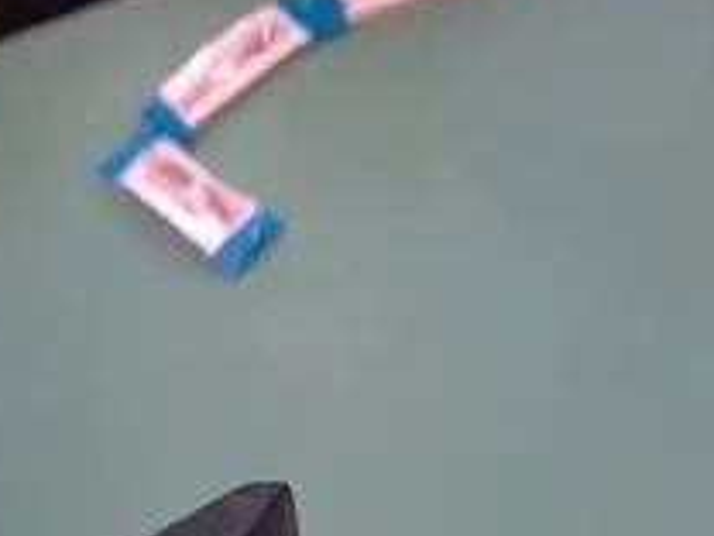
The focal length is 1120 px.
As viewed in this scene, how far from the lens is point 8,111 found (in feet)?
1.955

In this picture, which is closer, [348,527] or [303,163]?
[348,527]

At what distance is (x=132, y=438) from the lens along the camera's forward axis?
1.547 feet

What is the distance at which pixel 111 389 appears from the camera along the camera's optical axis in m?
0.487

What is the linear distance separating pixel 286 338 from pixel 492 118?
5.35 inches

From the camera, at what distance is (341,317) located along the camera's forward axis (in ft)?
1.555

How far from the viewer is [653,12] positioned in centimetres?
51.7

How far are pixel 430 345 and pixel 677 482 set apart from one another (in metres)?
0.115

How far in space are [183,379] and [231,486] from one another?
56 mm

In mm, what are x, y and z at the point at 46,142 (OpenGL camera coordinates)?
(-146, 59, -577)

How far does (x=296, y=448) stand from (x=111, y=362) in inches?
3.83

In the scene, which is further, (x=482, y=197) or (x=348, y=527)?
(x=482, y=197)

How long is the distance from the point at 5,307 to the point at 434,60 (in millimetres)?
223

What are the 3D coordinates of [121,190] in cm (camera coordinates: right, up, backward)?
(-10.5, 3.4, -54.6)

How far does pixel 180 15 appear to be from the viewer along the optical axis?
600 mm

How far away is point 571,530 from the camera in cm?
39.6

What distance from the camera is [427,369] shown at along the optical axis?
0.449 meters

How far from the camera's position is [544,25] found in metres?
0.530

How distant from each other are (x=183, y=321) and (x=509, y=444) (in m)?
0.156

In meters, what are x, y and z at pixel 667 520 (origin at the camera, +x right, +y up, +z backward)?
(0.112, -0.091, -0.387)
